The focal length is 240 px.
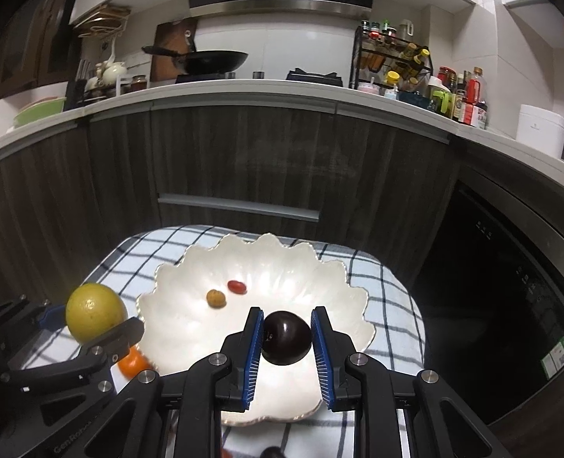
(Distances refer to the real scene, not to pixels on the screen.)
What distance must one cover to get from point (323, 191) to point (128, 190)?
0.736m

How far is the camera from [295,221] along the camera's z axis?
2.548 ft

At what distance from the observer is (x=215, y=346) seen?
268 millimetres

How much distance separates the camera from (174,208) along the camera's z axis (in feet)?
2.684

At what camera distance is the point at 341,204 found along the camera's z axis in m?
0.728

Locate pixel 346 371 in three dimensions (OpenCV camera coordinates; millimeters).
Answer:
(21, 47, 67)

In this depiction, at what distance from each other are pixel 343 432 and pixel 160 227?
2.986ft

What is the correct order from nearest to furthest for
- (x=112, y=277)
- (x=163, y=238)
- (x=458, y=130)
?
(x=112, y=277) → (x=163, y=238) → (x=458, y=130)

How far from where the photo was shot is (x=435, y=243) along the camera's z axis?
0.680 meters

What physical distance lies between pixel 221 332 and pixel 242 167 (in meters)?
0.539

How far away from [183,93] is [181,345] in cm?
66.7

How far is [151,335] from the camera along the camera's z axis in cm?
22.5

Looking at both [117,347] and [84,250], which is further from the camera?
[84,250]

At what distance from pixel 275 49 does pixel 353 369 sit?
4.239 feet

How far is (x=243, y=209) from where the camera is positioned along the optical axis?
0.777 metres

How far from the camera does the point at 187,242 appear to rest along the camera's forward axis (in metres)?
0.463

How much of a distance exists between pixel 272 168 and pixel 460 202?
1.859 ft

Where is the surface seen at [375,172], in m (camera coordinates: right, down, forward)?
(0.274, -0.169, 0.659)

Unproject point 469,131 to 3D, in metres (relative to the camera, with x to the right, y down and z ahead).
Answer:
(0.498, -0.279, 0.463)

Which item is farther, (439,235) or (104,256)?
(104,256)

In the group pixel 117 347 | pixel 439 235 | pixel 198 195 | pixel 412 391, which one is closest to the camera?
pixel 412 391

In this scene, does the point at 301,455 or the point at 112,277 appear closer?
the point at 301,455

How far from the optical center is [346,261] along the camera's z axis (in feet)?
1.468
